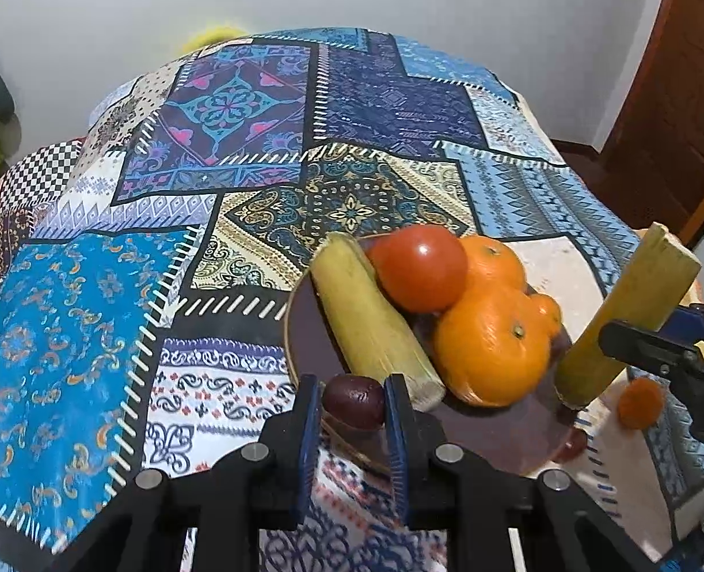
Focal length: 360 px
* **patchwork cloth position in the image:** (x=82, y=317)
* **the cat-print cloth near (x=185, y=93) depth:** not in this picture
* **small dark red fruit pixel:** (x=354, y=401)
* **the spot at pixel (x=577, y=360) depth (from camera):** 0.161 meters
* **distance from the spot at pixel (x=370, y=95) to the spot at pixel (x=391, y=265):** 0.311 meters
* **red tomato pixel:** (x=419, y=266)
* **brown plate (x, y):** (x=492, y=443)
